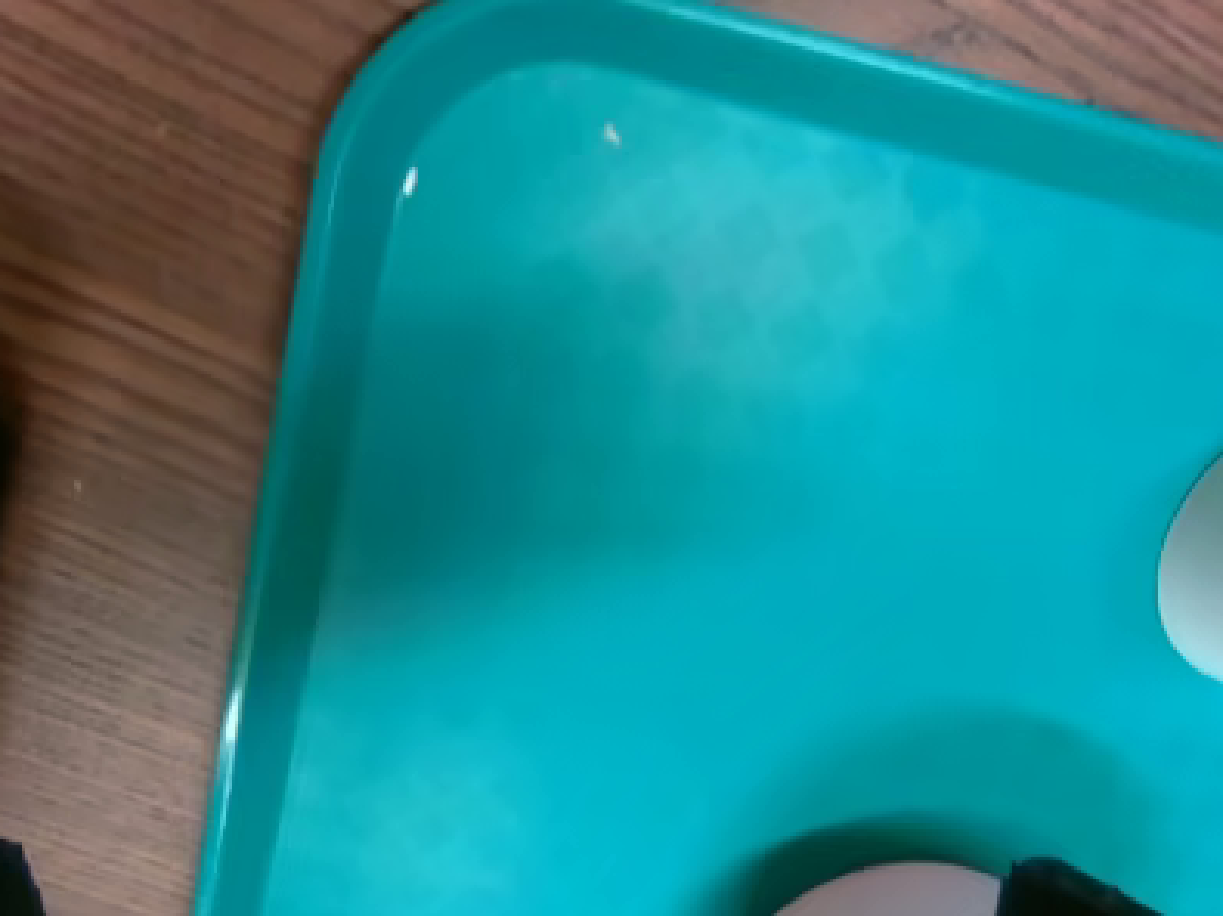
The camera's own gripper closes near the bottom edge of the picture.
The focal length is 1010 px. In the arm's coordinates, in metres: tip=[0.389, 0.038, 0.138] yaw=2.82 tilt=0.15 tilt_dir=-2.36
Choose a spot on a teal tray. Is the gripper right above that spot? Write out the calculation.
Teal tray: pixel (797, 326)
Going straight down, the gripper lands at: (477, 490)
Error right in the picture ≈ 0.071 m
Error up in the picture ≈ 0.037 m
Picture right, in the arm's axes = (cos(yaw), sin(yaw)) = (cos(2.82), sin(2.82)) = (-0.949, 0.316)
Picture up, in the arm's axes = (-sin(yaw), cos(yaw)) = (-0.316, -0.949)
Move = error right × picture right + error up × picture up = 0.071 × (-0.949, 0.316) + 0.037 × (-0.316, -0.949) = (-0.079, -0.013) m
Target = tip + move = (0.389, 0.038) + (-0.079, -0.013) = (0.310, 0.025) m
Distance to move = √((-0.079)² + (-0.013)²) = 0.080 m
Lined up (within 0.02 m)? 0.080 ≥ 0.02, so no
